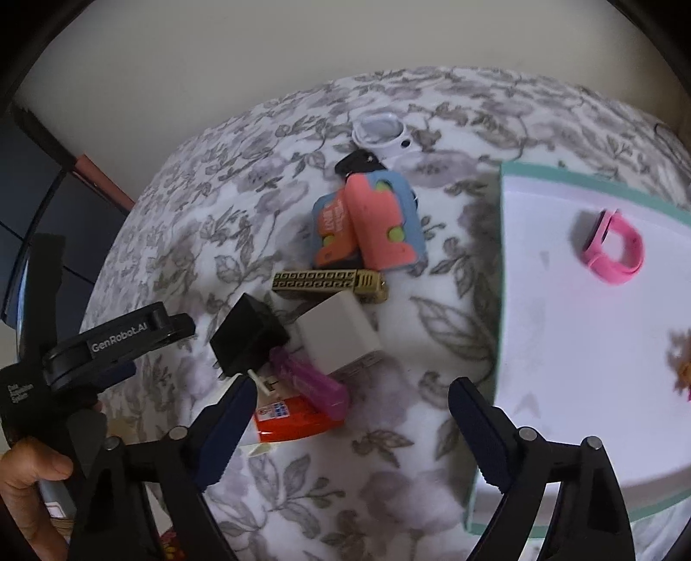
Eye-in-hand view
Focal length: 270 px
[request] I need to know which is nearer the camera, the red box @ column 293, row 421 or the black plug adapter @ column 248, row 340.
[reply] The red box is in front.
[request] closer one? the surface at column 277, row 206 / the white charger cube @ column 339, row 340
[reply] The white charger cube @ column 339, row 340, by the look of it.
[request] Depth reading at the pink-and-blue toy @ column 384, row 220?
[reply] About 6.5 in.
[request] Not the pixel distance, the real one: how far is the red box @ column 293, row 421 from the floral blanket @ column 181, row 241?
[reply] Estimated: 12.2 in.
